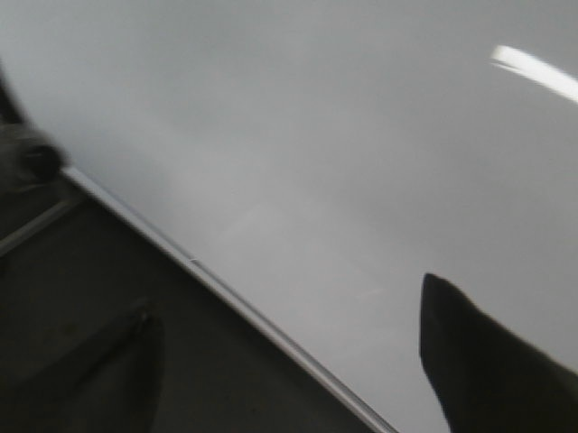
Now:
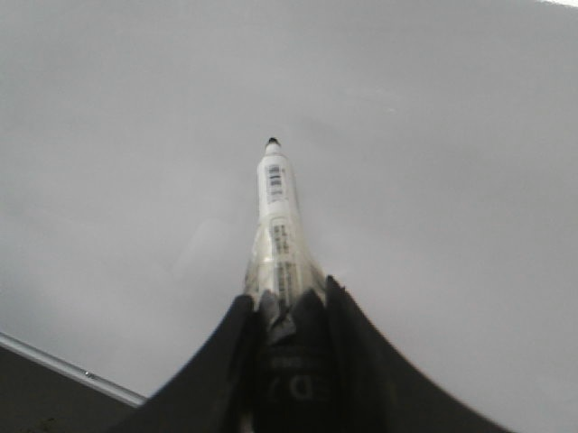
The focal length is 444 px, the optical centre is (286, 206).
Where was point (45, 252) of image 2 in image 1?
[199, 149]
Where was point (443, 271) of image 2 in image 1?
[538, 242]
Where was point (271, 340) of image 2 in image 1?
on the gripper
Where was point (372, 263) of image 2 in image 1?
[479, 222]
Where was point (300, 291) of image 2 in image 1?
moved
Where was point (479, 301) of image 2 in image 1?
[559, 273]
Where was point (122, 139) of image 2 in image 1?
[307, 74]
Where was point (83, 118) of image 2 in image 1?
[282, 51]
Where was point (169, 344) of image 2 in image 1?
[273, 251]
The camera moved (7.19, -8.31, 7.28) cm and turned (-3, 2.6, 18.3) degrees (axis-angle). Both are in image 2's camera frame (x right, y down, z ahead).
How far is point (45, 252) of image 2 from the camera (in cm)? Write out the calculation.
In image 1: (199, 149)
Lens distortion: small
Without the rotation = (199, 149) rotated by (3, -2.6, -18.3) degrees = (160, 159)
Disparity in x = 160 − 45 = 115 px
Pixels from centre = 160 − 286 = -126 px
Depth = (focal length × move right − pixels from centre × move ahead) ÷ disparity = (444 × 7.19 − (-126) × 7.28) ÷ 115 = (3192.36 − (-917.28)) ÷ 115 = 4109.64 ÷ 115 = 35.7 cm
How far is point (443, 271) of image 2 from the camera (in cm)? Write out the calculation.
In image 1: (538, 242)
Lens distortion: small
Without the rotation = (538, 242) rotated by (3, -2.6, -18.3) degrees = (508, 143)
Disparity in y = 143 − 271 = -128 px
Pixels from centre = 143 − 206 = -63 px
Depth = (focal length × move down − pixels from centre × move ahead) ÷ disparity = (444 × (-8.31) − (-63) × 7.28) ÷ (-128) = (-3689.64 − (-458.64)) ÷ (-128) = -3231 ÷ (-128) = 25.2 cm
